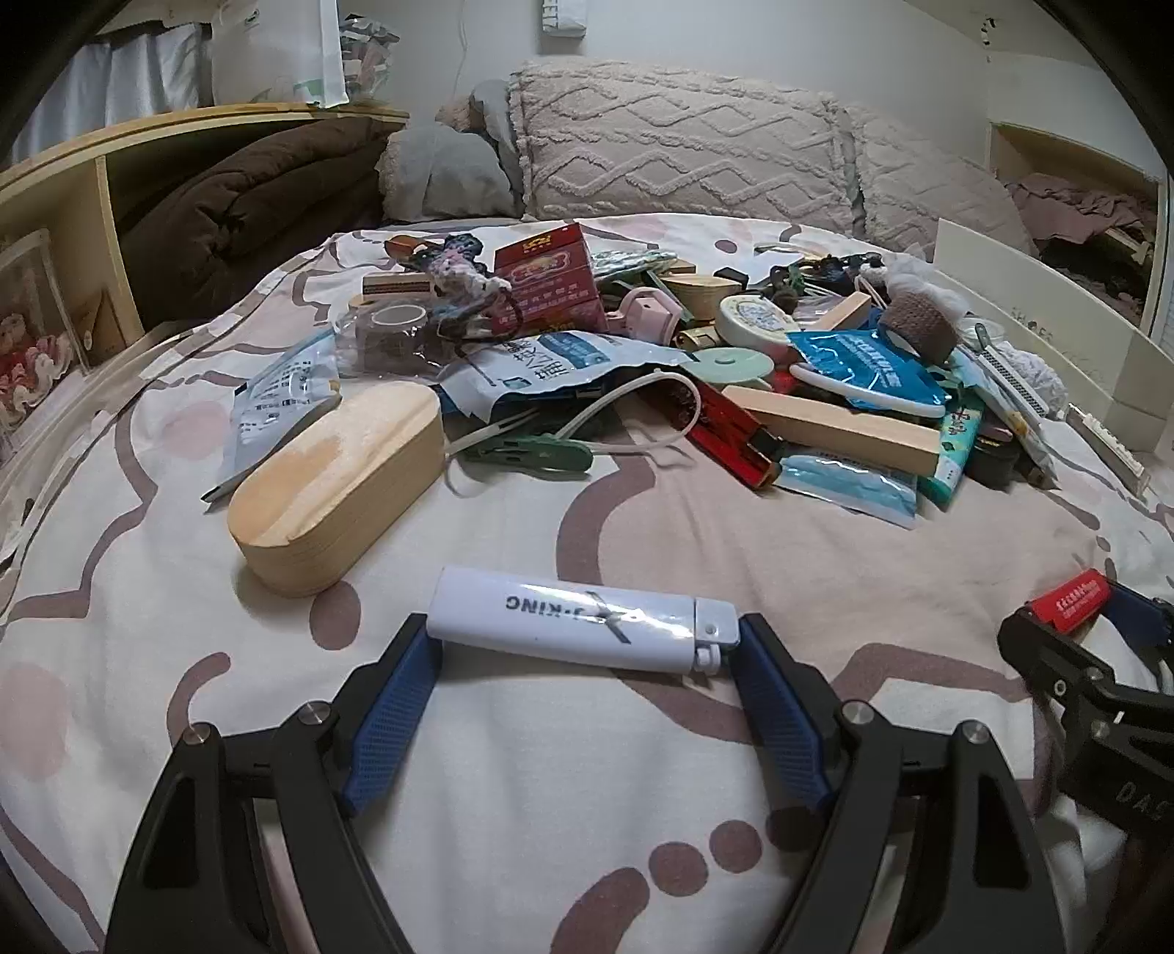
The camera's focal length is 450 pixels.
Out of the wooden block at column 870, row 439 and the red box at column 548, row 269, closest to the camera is the wooden block.
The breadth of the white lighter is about 2 centimetres.
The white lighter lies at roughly 10 centimetres from the camera.
